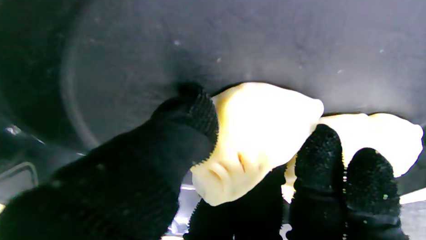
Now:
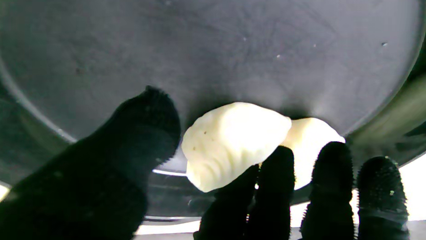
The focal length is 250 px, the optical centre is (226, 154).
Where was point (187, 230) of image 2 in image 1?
hidden
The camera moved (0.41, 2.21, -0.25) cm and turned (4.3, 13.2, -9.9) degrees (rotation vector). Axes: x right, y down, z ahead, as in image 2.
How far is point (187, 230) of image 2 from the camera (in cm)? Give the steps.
Same point in image 1: hidden, so can't triangulate
Depth ≈ 37.6 cm
